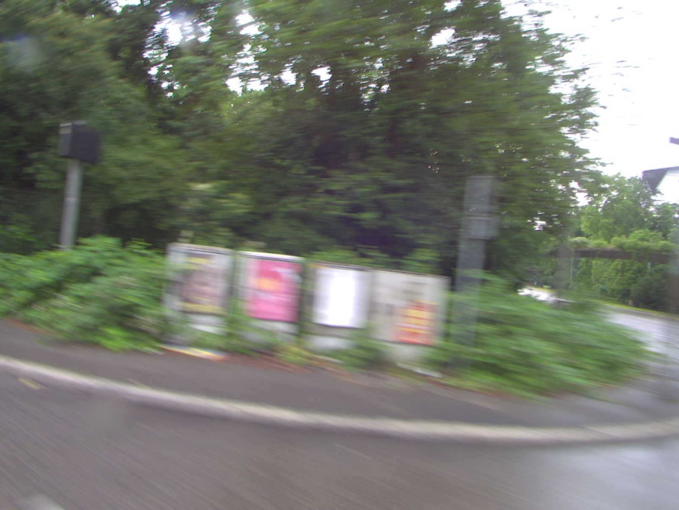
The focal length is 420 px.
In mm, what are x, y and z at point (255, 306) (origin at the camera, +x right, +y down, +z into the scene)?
(-1256, 738, 6276)

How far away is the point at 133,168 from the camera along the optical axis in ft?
29.6

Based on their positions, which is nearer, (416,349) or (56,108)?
(416,349)

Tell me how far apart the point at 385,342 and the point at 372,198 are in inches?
190

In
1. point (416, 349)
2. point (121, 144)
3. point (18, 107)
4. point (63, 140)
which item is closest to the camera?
point (416, 349)

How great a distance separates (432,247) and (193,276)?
235 inches

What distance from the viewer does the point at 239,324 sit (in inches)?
243

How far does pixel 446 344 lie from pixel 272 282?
2.75 metres

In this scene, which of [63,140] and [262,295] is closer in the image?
[262,295]

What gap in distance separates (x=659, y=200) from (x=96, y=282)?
9250mm

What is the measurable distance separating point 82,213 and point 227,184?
3.14 m

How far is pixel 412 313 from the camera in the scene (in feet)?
21.5

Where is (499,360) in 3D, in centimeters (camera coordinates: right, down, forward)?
(249, 157, 642)

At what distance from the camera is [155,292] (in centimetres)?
586

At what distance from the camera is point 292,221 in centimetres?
1183

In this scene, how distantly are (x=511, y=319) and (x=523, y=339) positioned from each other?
0.97 metres

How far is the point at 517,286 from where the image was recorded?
38073 millimetres

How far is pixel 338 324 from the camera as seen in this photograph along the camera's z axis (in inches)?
252

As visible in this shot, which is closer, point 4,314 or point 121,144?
point 4,314

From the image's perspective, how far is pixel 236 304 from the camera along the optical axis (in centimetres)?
619

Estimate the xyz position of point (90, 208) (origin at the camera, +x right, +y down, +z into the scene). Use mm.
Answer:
(-5034, -901, 8588)

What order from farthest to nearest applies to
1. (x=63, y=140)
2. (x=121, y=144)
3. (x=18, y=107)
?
1. (x=121, y=144)
2. (x=18, y=107)
3. (x=63, y=140)

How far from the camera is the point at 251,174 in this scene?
13.1 metres
